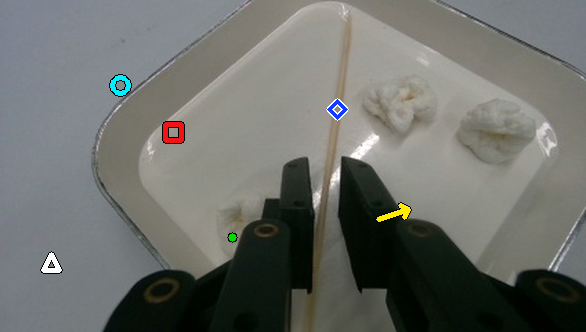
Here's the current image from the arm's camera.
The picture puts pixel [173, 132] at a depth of 13 centimetres.
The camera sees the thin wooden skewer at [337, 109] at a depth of 13 centimetres.
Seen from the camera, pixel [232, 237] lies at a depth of 10 centimetres.
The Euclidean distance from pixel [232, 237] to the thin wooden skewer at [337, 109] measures 7 centimetres.
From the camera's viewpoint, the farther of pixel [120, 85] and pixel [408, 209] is pixel [120, 85].
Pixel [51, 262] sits 12 centimetres from the camera.
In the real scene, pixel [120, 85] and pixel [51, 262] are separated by 8 centimetres, point to point.
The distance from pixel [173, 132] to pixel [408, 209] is 10 centimetres.
